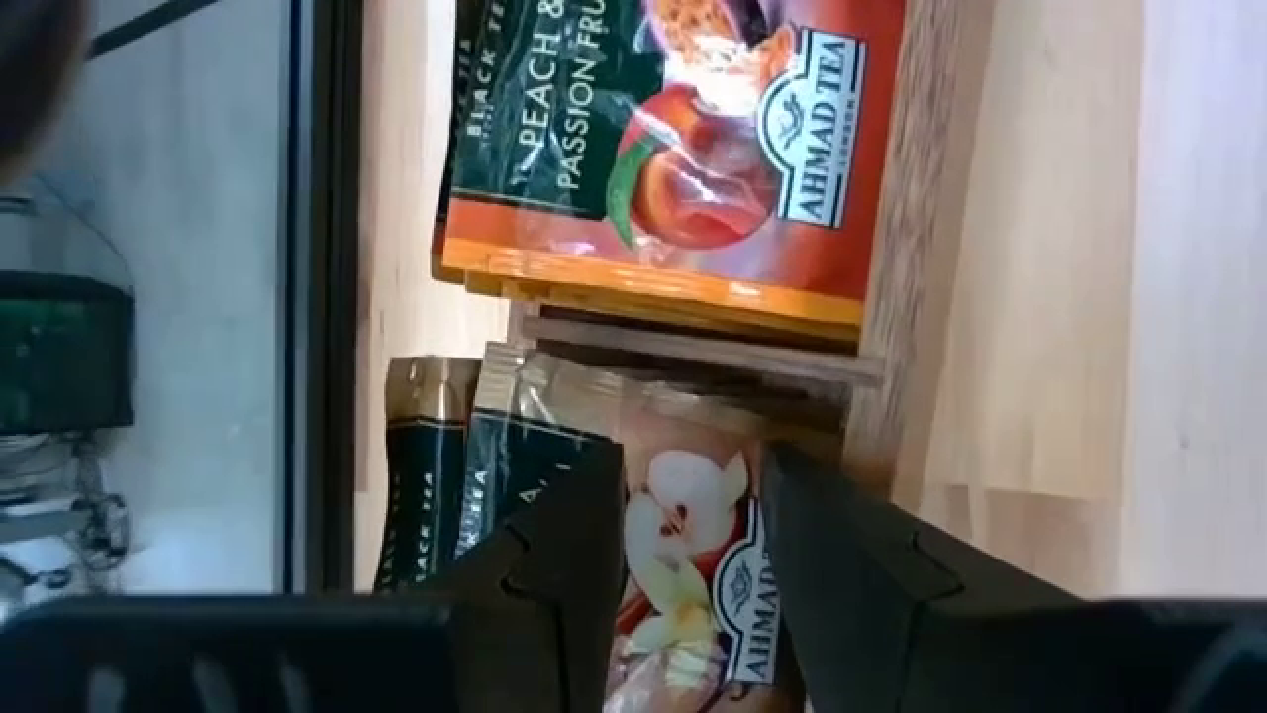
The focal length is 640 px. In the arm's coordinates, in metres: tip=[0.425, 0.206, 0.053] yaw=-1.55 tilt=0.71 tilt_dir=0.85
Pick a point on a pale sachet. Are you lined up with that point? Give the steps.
Pale sachet: at (691, 517)
Where the gripper would land if lowered straight down: (696, 474)
Gap right in the image ≈ 0.003 m
Gap up in the image ≈ -0.006 m
Image right, in the arm's axes = (cos(yaw), sin(yaw)) = (cos(-1.55), sin(-1.55)) = (0.021, -1.000)
Image up, in the arm's axes = (-sin(yaw), cos(yaw)) = (1.000, 0.021)
Move = gap right × image right + gap up × image up = 0.003 × (0.021, -1.000) + (-0.006) × (1.000, 0.021) = (-0.006, -0.003) m
New position = tip + move = (0.425, 0.206) + (-0.006, -0.003) = (0.419, 0.203) m
Distance to move = √((-0.006)² + (-0.003)²) = 0.007 m
Lined up (within 0.02 m)? 0.007 < 0.02, so yes
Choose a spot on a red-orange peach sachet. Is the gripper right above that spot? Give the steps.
Red-orange peach sachet: at (674, 137)
Where the gripper would land if lowered straight down: (696, 474)
Gap right in the image ≈ 0.004 m
Gap up in the image ≈ 0.053 m
Image right, in the arm's axes = (cos(yaw), sin(yaw)) = (cos(-1.55), sin(-1.55)) = (0.021, -1.000)
Image up, in the arm's axes = (-sin(yaw), cos(yaw)) = (1.000, 0.021)
Move = gap right × image right + gap up × image up = 0.004 × (0.021, -1.000) + 0.053 × (1.000, 0.021) = (0.053, -0.003) m
New position = tip + move = (0.425, 0.206) + (0.053, -0.003) = (0.478, 0.203) m
Distance to move = √(0.053² + (-0.003)²) = 0.053 m
Lined up (within 0.02 m)? 0.053 ≥ 0.02, so no
